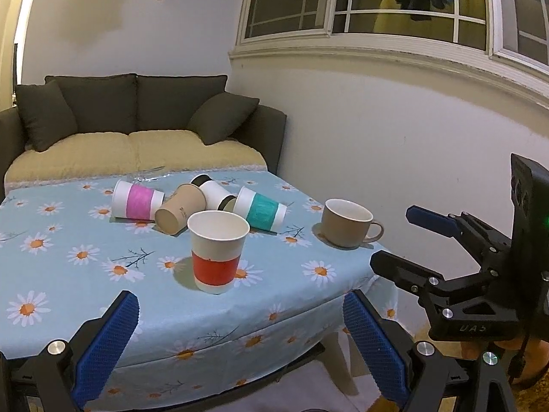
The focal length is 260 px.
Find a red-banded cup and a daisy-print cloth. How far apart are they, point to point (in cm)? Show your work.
Red-banded cup: pixel (218, 232), depth ≈ 30.9 cm
Daisy-print cloth: pixel (52, 259), depth ≈ 32.5 cm
Gap in the image plane ≈ 26.8 cm
Depth gap = 32.5 − 30.9 = 1.6 cm
Straight-line distance = √(gap in the image plane² + depth gap²) = √(26.8² + 1.6²) = 26.8 cm
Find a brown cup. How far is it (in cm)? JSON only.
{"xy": [346, 221], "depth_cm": 44.7}
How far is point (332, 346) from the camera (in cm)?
74.7
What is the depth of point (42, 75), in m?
1.04
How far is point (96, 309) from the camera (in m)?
0.27
